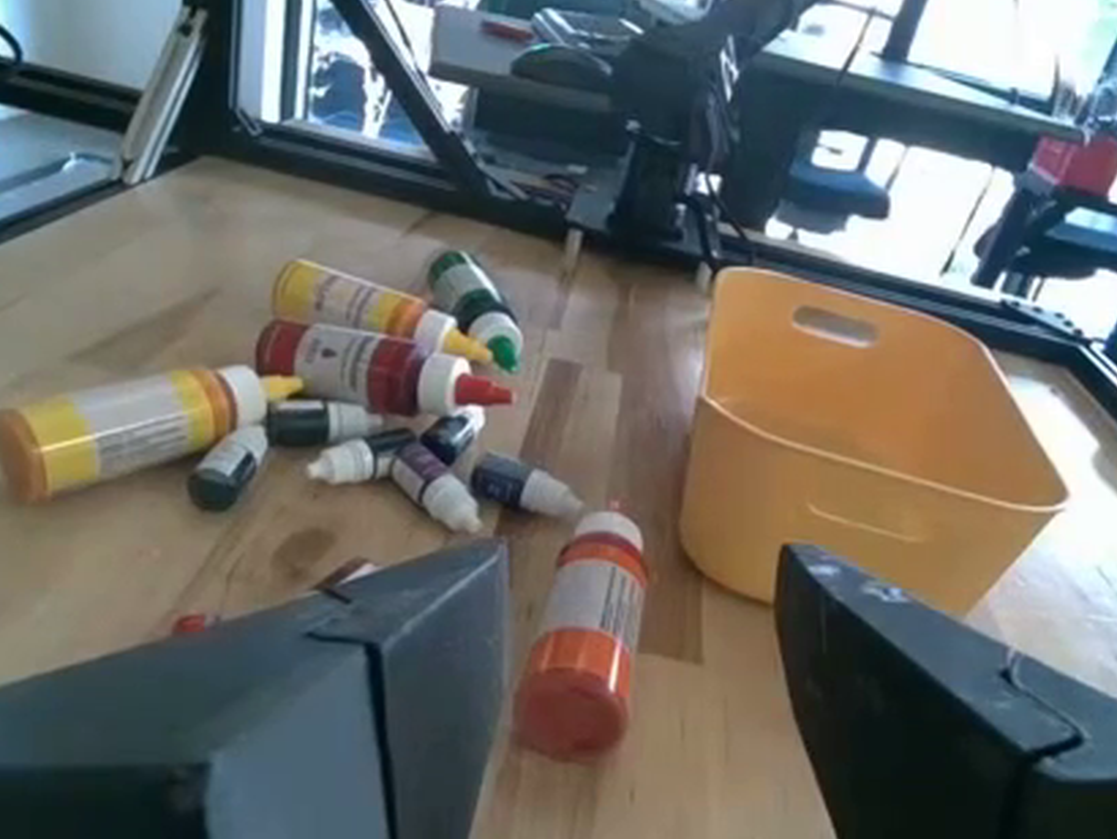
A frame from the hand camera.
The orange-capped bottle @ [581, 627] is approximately 3.1 cm in width.
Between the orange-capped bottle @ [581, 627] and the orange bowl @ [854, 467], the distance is 10.9 cm.
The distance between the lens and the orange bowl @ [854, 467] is 30.2 cm.
